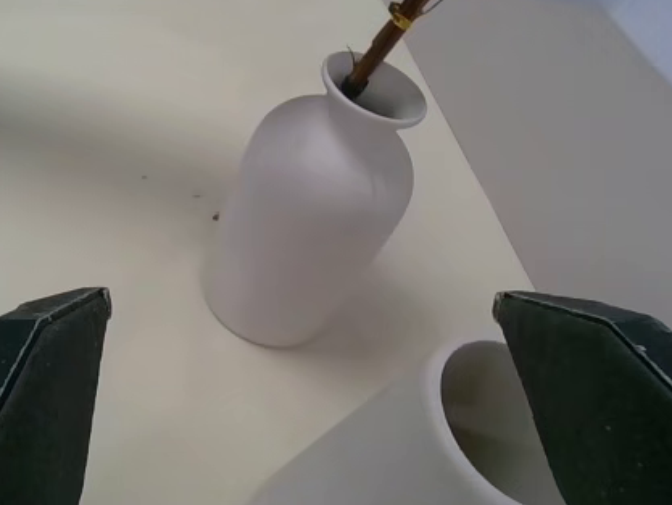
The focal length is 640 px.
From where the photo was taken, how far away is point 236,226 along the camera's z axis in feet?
0.948

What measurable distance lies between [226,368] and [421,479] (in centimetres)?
16.9

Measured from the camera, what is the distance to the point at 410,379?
189 mm

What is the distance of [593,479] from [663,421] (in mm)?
16

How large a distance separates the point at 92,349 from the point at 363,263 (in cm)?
21.7

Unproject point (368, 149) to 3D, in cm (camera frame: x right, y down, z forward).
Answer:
(1.2, -4.2, 26.1)

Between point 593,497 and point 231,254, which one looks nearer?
point 593,497

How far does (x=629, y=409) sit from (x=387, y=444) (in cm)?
10.9

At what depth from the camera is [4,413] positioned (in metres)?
0.059

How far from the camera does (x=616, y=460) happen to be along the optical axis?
78 mm

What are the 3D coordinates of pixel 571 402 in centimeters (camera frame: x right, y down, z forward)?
(3.0, 2.0, 8.8)

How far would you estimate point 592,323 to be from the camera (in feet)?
0.269

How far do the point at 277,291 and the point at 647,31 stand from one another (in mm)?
720

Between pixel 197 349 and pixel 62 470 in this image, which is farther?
pixel 197 349

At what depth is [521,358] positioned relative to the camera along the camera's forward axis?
101mm

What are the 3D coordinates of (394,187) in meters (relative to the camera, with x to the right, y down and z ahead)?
(0.024, -0.028, 0.277)

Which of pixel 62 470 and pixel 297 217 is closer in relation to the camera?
pixel 62 470

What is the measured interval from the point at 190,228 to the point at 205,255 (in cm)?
2.1

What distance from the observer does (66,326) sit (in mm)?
77

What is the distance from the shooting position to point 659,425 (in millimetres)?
71

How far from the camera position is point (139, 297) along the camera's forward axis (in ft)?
1.056
